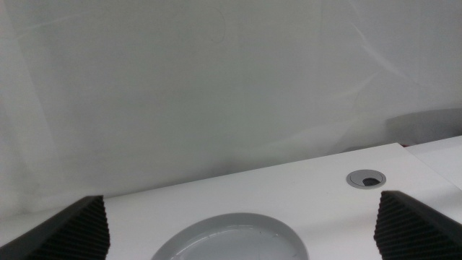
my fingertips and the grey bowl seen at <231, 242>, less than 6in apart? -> No.
